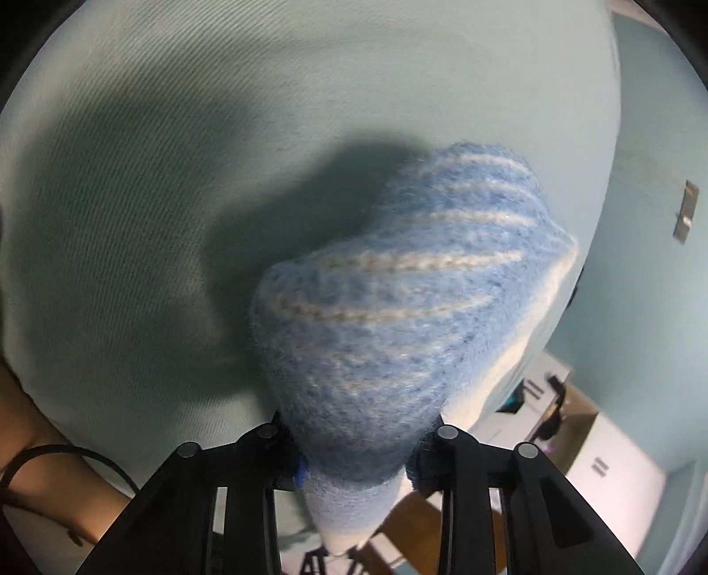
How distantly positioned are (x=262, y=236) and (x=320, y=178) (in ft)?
0.085

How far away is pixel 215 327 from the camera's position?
8.6cm

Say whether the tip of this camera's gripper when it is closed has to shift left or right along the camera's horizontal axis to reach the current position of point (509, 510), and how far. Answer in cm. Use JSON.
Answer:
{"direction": "right", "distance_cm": 4.0}

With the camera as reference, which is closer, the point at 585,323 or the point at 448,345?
the point at 448,345

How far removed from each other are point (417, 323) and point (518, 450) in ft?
0.163

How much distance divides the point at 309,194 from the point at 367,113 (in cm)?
3.4

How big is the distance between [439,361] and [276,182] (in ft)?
0.231

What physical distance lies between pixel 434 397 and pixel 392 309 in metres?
0.032

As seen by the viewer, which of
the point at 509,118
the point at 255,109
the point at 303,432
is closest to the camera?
the point at 255,109

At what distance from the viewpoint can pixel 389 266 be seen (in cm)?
7.1

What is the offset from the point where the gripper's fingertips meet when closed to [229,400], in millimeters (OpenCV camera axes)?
(-56, 6, -22)

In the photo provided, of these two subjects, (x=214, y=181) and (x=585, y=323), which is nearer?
(x=214, y=181)

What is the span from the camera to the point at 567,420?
1582mm

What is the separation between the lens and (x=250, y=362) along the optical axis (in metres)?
0.104

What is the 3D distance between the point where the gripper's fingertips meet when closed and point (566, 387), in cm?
215.3

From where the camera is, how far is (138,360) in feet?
0.236

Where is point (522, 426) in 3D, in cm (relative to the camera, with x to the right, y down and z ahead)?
(98.8, 70.5, 133.0)

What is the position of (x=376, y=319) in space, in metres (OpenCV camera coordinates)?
(0.005, 0.003, 0.069)

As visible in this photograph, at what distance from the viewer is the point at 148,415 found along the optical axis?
0.083 m

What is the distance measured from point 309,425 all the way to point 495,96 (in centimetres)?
16.5

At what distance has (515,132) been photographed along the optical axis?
0.391ft

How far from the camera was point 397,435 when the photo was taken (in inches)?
2.98

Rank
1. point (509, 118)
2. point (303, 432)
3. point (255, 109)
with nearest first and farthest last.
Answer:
point (255, 109)
point (303, 432)
point (509, 118)

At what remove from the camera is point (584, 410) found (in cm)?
143.0

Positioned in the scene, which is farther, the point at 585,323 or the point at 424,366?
the point at 585,323

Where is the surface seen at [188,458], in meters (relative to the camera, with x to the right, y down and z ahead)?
(-0.047, 0.042, 0.058)

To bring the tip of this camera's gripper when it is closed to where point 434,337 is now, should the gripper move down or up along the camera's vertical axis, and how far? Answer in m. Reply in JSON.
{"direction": "up", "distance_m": 0.027}
